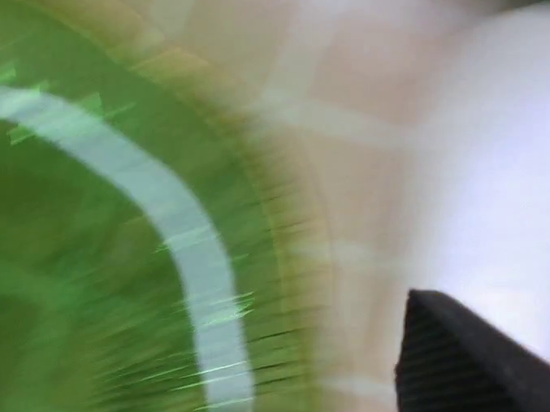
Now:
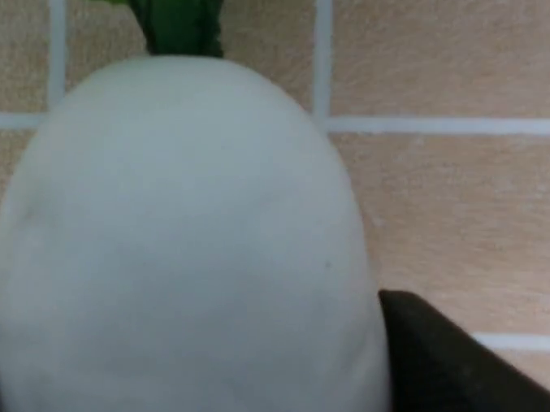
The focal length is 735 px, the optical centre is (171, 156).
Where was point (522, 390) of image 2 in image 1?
on the gripper
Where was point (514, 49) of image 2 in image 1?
out of view
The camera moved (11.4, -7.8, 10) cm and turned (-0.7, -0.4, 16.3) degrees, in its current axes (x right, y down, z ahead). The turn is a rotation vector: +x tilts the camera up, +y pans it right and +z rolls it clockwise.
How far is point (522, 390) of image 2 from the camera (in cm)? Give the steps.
Match in image 1: it moves with the camera, so can't triangulate
Depth by eye ≈ 8.4 cm
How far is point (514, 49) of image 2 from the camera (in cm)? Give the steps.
Match in image 1: out of view, so can't triangulate
Depth by eye ≈ 15.4 cm
